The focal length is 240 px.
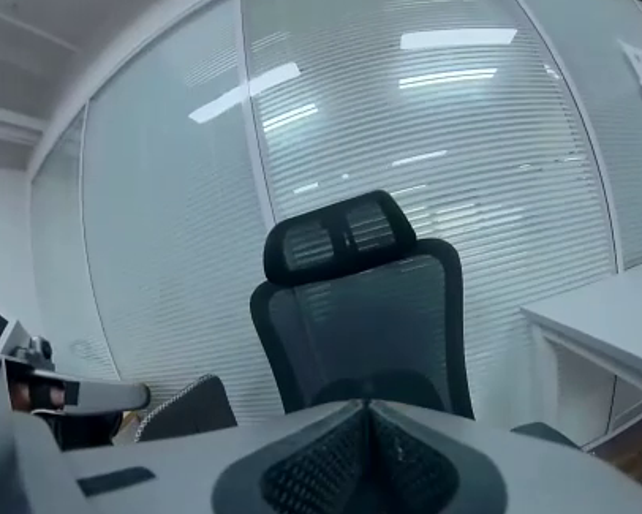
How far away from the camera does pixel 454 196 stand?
59.0 cm

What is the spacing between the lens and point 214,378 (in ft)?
1.97

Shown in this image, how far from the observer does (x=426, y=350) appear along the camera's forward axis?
0.47 meters

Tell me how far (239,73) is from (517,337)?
4.270 feet

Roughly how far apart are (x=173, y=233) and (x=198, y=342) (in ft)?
1.35

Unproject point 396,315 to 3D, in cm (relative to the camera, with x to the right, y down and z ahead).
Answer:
(16.7, 13.2, 50.8)

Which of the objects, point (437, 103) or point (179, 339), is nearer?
point (437, 103)

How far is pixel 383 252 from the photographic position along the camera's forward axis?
53.5cm

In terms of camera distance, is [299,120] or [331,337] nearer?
[331,337]

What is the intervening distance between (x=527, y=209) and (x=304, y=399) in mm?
802

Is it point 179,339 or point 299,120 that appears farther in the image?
point 179,339

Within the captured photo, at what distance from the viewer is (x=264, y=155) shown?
0.74m

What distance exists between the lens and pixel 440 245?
0.50 metres

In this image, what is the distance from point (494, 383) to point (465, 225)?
50.0 cm

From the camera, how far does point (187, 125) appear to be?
0.84 metres

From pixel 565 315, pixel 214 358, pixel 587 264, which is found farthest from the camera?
pixel 214 358

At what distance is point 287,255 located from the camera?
595 millimetres

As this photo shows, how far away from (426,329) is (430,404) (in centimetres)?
17.1

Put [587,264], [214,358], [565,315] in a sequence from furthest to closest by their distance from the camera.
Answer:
[214,358], [587,264], [565,315]

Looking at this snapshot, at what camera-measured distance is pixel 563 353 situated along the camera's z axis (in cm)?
42.5

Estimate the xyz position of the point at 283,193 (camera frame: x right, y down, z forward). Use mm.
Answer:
(-114, -191, 724)

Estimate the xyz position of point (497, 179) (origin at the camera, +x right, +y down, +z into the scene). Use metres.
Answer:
(0.489, -0.234, 0.554)

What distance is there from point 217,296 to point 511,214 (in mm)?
965
